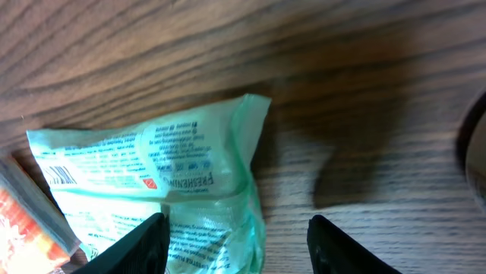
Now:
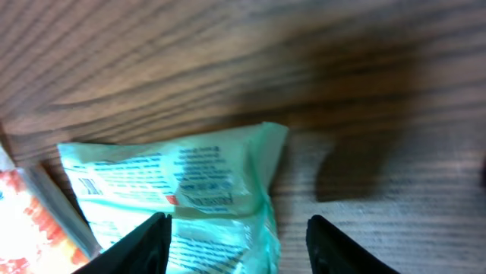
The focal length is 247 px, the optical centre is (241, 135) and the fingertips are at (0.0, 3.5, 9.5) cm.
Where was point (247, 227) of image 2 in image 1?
[229, 208]
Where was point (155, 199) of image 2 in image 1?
[131, 184]
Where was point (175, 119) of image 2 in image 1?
[151, 100]
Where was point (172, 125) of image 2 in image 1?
[149, 106]
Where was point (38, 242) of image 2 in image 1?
[9, 237]
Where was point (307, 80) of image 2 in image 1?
[288, 50]
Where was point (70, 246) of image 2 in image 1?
[45, 241]
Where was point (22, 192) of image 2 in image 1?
out of view
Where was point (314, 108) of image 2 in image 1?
[297, 80]
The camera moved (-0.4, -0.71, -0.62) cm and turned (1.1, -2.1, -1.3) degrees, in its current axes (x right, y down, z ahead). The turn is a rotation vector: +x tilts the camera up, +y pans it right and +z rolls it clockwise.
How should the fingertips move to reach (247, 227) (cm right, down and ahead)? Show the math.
In image 1: (229, 208)
Lens distortion: small
Without the rotation = (229, 208) rotated by (-1.1, 2.1, 1.3) degrees = (236, 213)
Parallax in y = 213 − 227 = -14 px
Pixels from centre = 213 − 135 = 78 px
Depth = (focal length × move down − pixels from centre × move ahead) / parallax = (247 × (-0.71) − 78 × (-0.62)) / (-14) = (-175.37 − (-48.36)) / (-14) = -127.01 / (-14) = 9.1 cm
Right of the camera = (x − centre x) × depth / focal length = (247 − 241) × 9.1 / 247 = 0.2 cm
Down from the camera = (y − centre y) × depth / focal length = (227 − 135) × 9.1 / 247 = 3.4 cm
From the fingertips = (right, down, depth) − fingertips = (0.2, 3.4, 9.1) − (0.0, 3.5, 9.5) = (0.2, -0.1, -0.4) cm
Is that point where the fingertips would close? yes
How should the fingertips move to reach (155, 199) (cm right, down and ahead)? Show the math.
In image 1: (131, 184)
Lens distortion: small
Without the rotation = (131, 184) rotated by (-1.1, 2.1, 1.3) degrees = (140, 186)
Parallax in x = 140 − 155 = -15 px
Pixels from centre = 140 − 241 = -101 px
Depth = (focal length × move right − pixels from centre × move ahead) / parallax = (247 × (-0.4) − (-101) × (-0.62)) / (-15) = (-98.8 − 62.62) / (-15) = -161.42 / (-15) = 10.8 cm
Right of the camera = (x − centre x) × depth / focal length = (155 − 241) × 10.8 / 247 = -3.8 cm
Down from the camera = (y − centre y) × depth / focal length = (199 − 135) × 10.8 / 247 = 2.8 cm
From the fingertips = (right, down, depth) − fingertips = (-3.8, 2.8, 10.8) − (0.0, 3.5, 9.5) = (-3.8, -0.7, 1.3) cm
Is that point where the fingertips would close? maybe
